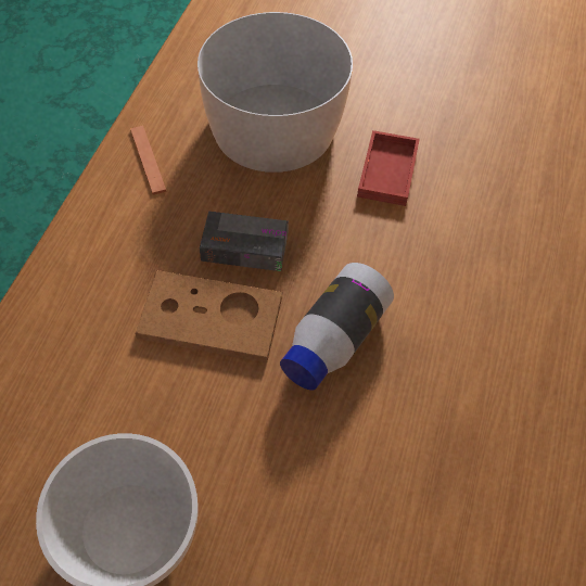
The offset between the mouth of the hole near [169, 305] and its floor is 0.004 m.
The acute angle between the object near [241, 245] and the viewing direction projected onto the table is 85 degrees.
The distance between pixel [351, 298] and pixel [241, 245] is 0.101 m.
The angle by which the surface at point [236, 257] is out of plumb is 1 degree.
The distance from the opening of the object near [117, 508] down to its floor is 0.039 m.
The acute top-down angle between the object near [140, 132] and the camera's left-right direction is 70 degrees.
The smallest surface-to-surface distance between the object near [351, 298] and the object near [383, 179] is 0.090 m.
